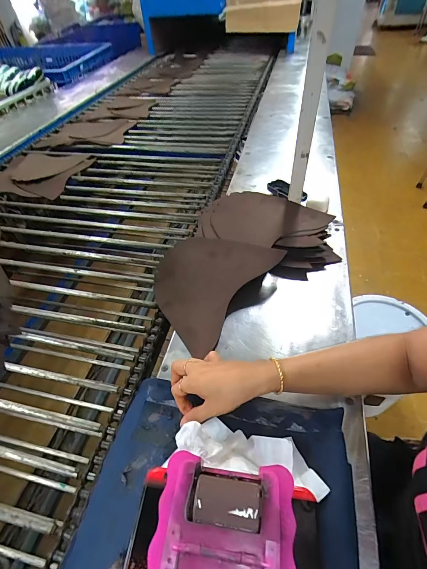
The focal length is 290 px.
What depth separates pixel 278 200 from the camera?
2.226 ft

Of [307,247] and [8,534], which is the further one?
[8,534]

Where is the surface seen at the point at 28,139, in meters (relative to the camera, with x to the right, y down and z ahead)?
(-0.739, -0.580, 1.173)

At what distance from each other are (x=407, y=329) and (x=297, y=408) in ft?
2.508

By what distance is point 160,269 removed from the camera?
0.606m

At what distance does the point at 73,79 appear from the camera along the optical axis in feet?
5.766

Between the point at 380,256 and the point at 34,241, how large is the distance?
5.216 ft

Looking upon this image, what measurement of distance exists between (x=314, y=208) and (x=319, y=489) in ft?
1.801

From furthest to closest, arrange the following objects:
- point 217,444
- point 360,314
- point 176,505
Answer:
point 360,314
point 217,444
point 176,505

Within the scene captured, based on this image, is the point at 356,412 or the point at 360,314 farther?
the point at 360,314

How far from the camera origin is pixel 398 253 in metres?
1.567

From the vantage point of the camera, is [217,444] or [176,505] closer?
[176,505]

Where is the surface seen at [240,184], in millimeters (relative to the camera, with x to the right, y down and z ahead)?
(77, -283, 831)

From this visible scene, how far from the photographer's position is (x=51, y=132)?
4.097ft

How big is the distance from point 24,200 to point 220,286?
0.709 m

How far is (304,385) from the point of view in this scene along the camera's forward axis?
1.189 ft

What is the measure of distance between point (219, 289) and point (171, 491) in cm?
34.3

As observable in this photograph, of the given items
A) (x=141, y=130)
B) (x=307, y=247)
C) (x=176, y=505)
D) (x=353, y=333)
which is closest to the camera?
(x=176, y=505)

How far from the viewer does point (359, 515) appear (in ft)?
1.058

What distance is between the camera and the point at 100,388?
0.467 metres

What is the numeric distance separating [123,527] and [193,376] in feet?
0.572

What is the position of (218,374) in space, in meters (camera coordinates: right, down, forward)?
(0.006, 0.112, 0.364)

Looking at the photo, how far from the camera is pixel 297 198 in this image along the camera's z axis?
661 millimetres
